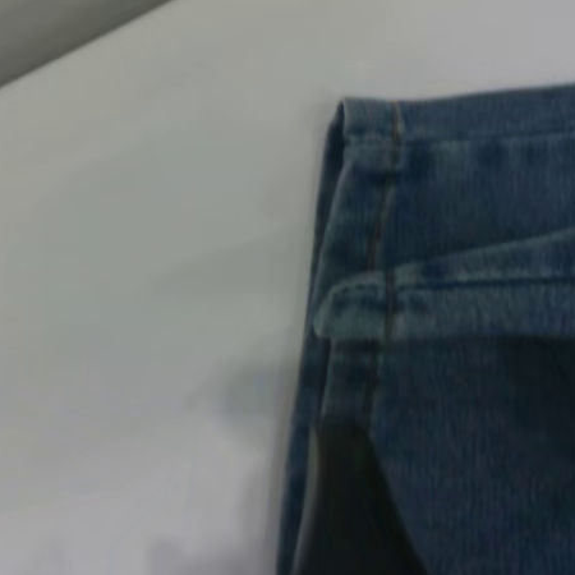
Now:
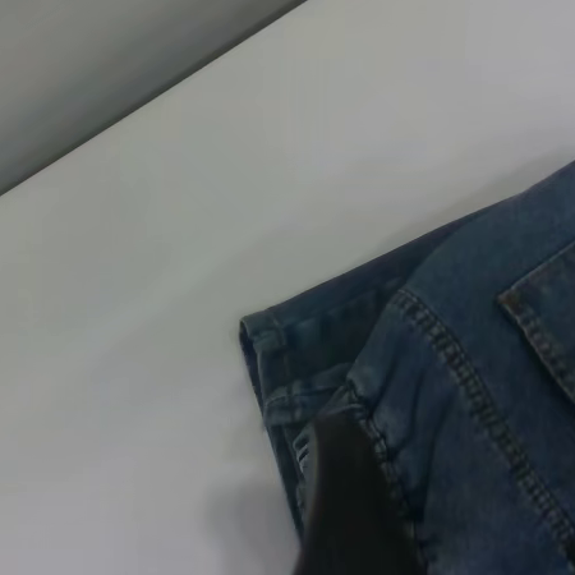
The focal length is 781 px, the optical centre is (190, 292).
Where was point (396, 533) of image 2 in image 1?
on the gripper
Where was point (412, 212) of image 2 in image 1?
out of view
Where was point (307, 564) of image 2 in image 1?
on the gripper
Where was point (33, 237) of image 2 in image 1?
out of view
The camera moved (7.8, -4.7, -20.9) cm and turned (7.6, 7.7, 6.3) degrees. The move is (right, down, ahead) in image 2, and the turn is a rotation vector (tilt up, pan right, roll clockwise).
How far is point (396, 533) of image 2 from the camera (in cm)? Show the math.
Same point in image 1: it moves with the camera, so can't triangulate
Depth ≈ 9.2 cm
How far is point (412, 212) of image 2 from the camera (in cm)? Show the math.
Same point in image 1: out of view, so can't triangulate
Depth ≈ 41.0 cm
